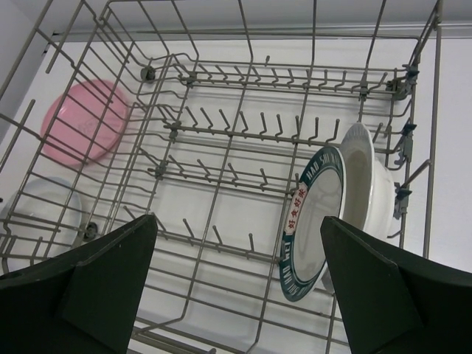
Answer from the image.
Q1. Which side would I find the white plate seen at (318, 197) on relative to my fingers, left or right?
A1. right

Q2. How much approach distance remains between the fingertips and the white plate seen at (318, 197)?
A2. 13.7 cm

